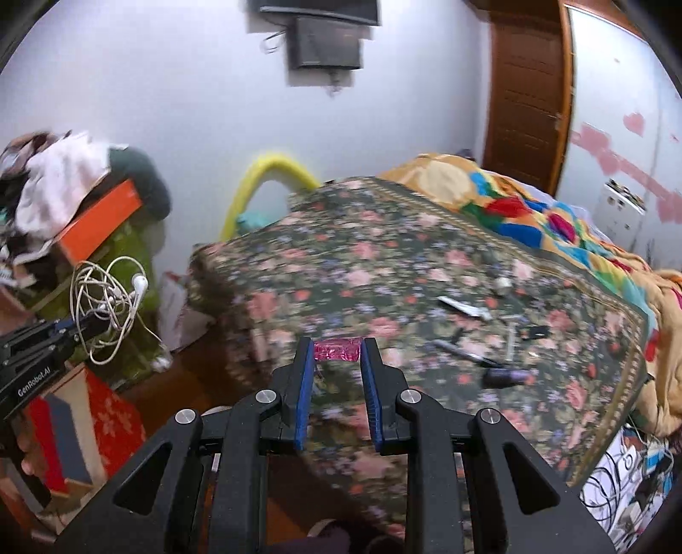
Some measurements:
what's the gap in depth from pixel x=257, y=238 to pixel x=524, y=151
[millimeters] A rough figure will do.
1254 mm
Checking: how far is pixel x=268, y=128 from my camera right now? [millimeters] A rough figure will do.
1064 mm
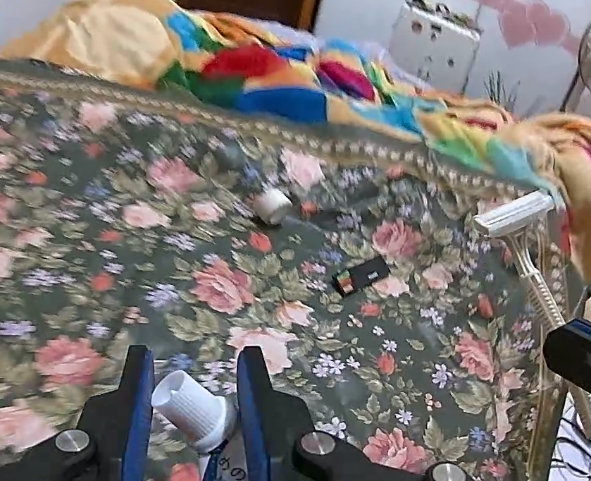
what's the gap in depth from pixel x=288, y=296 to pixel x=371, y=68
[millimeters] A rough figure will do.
593 mm
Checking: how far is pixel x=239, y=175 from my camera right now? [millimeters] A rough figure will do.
505 mm
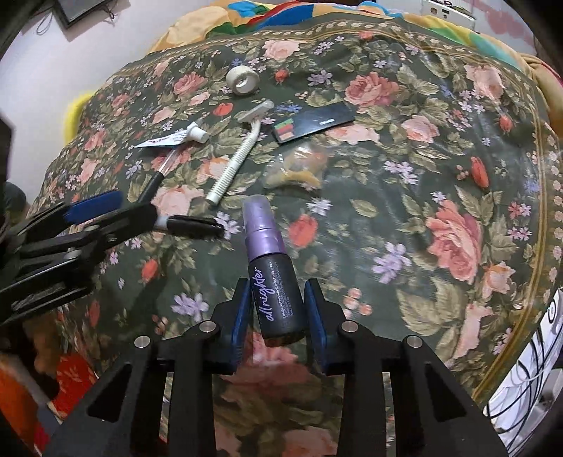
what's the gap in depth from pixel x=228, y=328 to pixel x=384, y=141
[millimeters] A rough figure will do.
81 mm
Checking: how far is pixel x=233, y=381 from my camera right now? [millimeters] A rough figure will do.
110 mm
